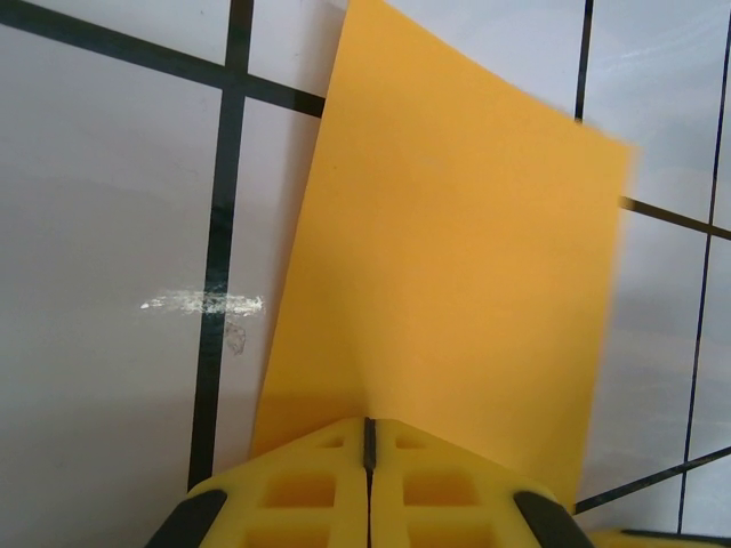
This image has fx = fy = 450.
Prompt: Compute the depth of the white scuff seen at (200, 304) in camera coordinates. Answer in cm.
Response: 7.6 cm

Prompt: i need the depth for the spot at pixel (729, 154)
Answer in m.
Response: 0.192 m

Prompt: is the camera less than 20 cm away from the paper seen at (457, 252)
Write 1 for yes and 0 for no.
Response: 1

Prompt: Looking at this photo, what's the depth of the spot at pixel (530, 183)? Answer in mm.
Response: 120 mm

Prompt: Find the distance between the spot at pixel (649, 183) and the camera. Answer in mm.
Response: 156 mm

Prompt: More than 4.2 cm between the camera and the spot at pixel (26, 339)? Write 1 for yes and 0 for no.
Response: 1

